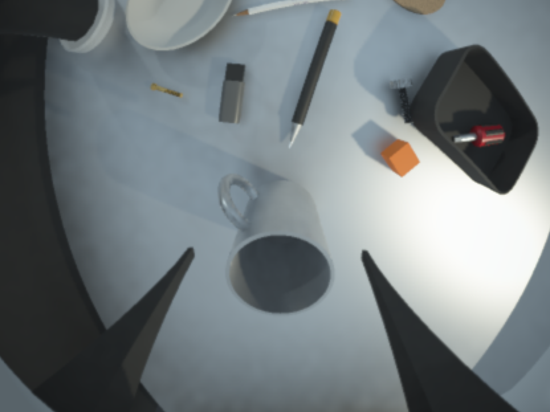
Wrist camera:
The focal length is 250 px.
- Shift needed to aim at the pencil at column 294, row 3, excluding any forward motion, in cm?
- 1.2 cm right, then 18.8 cm up
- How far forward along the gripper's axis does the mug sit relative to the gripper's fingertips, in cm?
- ~9.0 cm
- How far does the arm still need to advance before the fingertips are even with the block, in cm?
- ~11.0 cm
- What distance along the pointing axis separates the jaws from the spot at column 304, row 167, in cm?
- ~13.3 cm
